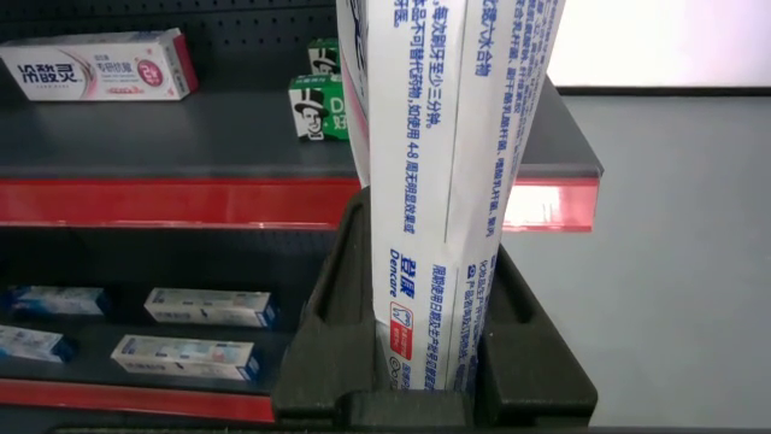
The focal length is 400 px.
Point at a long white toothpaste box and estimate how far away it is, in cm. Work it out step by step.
Pixel: (194, 306)
Edges: (145, 304), (275, 310)
Size in pixels = √((275 - 145)² + (310 - 304)²) = 130 px
Actual size ≈ 23.2 cm
Depth = focal length × actual size / size in pixels = 400 × 23.2 / 130 = 71.4 cm
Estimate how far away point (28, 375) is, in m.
0.668
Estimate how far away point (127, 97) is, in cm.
44.7
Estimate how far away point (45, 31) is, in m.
0.555
